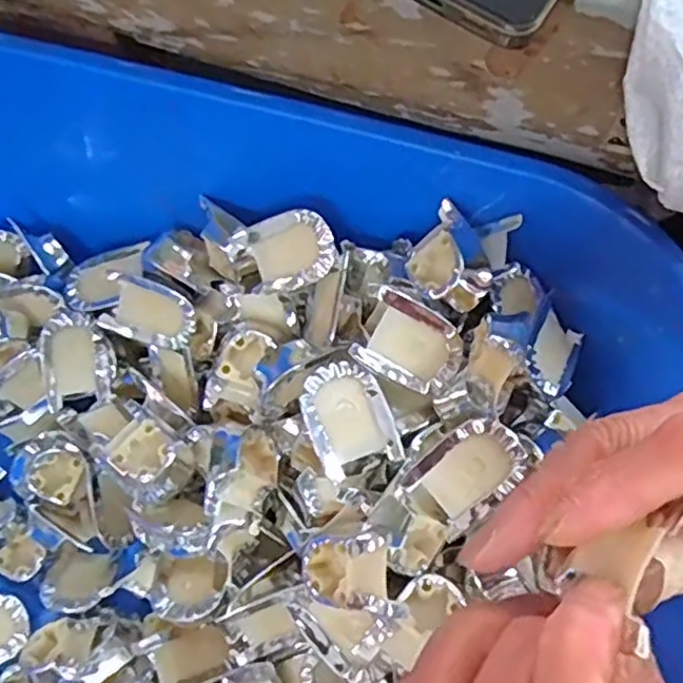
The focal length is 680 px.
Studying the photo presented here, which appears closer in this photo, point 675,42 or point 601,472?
point 601,472

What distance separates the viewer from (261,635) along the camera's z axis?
1.144ft

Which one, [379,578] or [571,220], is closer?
[379,578]

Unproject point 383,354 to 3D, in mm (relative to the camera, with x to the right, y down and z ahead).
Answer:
(20, 6, 333)

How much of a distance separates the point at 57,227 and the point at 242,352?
6.80 inches

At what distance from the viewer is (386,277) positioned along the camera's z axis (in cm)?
37.0

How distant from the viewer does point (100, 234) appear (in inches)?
17.44

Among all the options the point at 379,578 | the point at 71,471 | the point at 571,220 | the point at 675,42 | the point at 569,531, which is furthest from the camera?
the point at 71,471

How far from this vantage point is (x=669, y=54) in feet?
0.82

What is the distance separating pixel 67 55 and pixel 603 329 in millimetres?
310

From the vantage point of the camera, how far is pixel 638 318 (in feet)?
1.13

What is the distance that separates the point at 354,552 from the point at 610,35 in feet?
0.80

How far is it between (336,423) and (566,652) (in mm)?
189

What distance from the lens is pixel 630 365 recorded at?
0.36 metres

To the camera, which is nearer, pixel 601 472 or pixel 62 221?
pixel 601 472

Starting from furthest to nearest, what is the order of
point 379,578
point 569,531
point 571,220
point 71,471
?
point 71,471, point 571,220, point 379,578, point 569,531

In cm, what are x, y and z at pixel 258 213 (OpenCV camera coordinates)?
(-4.8, -7.4, 39.6)

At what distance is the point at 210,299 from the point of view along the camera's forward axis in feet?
1.31

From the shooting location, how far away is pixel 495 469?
319 mm

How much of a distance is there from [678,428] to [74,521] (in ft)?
1.24

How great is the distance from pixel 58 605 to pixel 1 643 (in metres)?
0.05

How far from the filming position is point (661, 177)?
0.28 m

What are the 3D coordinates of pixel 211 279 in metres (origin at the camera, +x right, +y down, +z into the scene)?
(-0.077, -0.037, 0.405)
